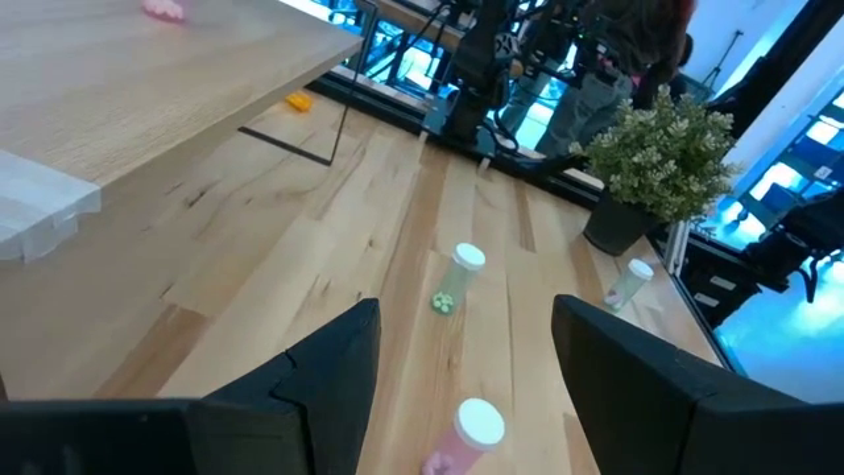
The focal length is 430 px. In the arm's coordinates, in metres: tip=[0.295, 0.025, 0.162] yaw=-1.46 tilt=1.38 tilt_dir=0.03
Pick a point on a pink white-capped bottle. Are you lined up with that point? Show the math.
Pink white-capped bottle: pixel (472, 437)
Spot straight below the gripper: below the image
Error right in the image ≈ 0.059 m
Error up in the image ≈ 0.049 m
Image right, in the arm's axes = (cos(yaw), sin(yaw)) = (cos(-1.46), sin(-1.46)) = (0.111, -0.994)
Image up, in the arm's axes = (-sin(yaw), cos(yaw)) = (0.994, 0.111)
Move = error right * image right + error up * image up = 0.059 * (0.111, -0.994) + 0.049 * (0.994, 0.111) = (0.055, -0.053) m
Target = tip + move = (0.295, 0.025) + (0.055, -0.053) = (0.350, -0.028) m
Length of the move = sqrt(0.055^2 + (-0.053)^2) = 0.076 m
Lined up (within 0.02 m)? 0.076 >= 0.02, so no
